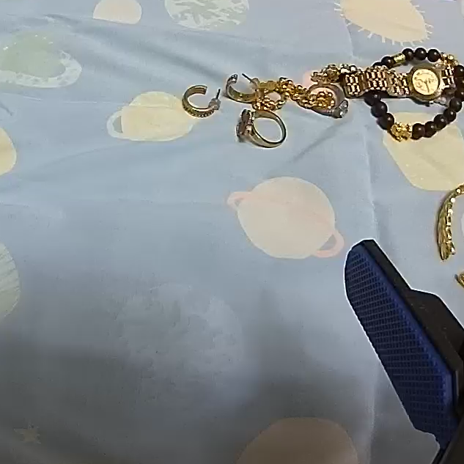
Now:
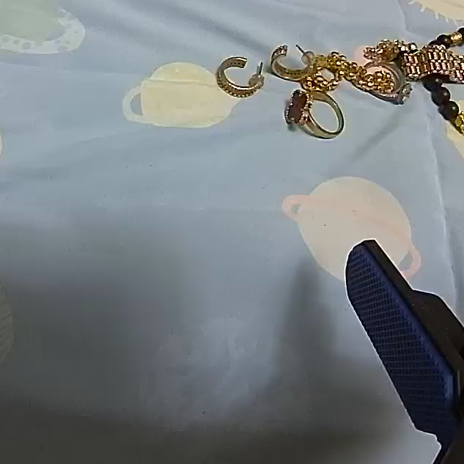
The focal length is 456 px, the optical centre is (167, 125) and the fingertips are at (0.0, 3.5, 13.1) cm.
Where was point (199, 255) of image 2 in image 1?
[159, 236]
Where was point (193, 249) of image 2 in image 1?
[155, 232]
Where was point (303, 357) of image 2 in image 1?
[237, 315]
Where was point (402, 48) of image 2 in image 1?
[343, 71]
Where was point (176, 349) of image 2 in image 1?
[137, 306]
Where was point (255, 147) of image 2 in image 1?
[209, 155]
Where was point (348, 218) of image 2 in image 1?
[282, 209]
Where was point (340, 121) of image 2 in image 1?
[282, 133]
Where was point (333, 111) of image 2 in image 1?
[277, 125]
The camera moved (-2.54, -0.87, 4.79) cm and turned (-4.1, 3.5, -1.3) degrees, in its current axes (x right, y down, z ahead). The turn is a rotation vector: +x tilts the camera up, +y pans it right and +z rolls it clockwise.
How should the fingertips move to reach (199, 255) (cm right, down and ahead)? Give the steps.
Match in image 1: (159, 236)
Lens distortion: small
Corrected for the turn = (159, 236) rotated by (4.1, -3.5, 1.3) degrees = (129, 202)
Shift in x = 129 - 199 = -70 px
Pixels from centre = 129 - 167 = -38 px
Depth = (focal length × move right - pixels from centre × move ahead) / shift = (456 × (-2.54) - (-38) × 4.79) / (-70) = (-1158.24 - (-182.02)) / (-70) = -976.22 / (-70) = 13.9 cm
Right of the camera = (x - centre x) × depth / focal length = (199 - 167) × 13.9 / 456 = 1.0 cm
Down from the camera = (y - centre y) × depth / focal length = (255 - 125) × 13.9 / 456 = 4.0 cm
From the fingertips = (right, down, depth) - fingertips = (1.0, 4.0, 13.9) - (0.0, 3.5, 13.1) = (1.0, 0.5, 0.8) cm
Would the fingertips close on that exact spot? maybe
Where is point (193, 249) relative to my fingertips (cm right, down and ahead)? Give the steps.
Match in image 1: (155, 232)
Lens distortion: small
Corrected for the turn = (155, 232) rotated by (4.1, -3.5, 1.3) degrees = (125, 198)
Shift in x = 125 - 193 = -68 px
Pixels from centre = 125 - 167 = -42 px
Depth = (focal length × move right - pixels from centre × move ahead) / shift = (456 × (-2.54) - (-42) × 4.79) / (-68) = (-1158.24 - (-201.18)) / (-68) = -957.06 / (-68) = 14.1 cm
Right of the camera ≈ 0.8 cm
Down from the camera ≈ 4.0 cm
From the fingertips = (right, down, depth) - fingertips = (0.8, 4.0, 14.1) - (0.0, 3.5, 13.1) = (0.8, 0.5, 1.0) cm
Would the fingertips close on that exact spot? maybe
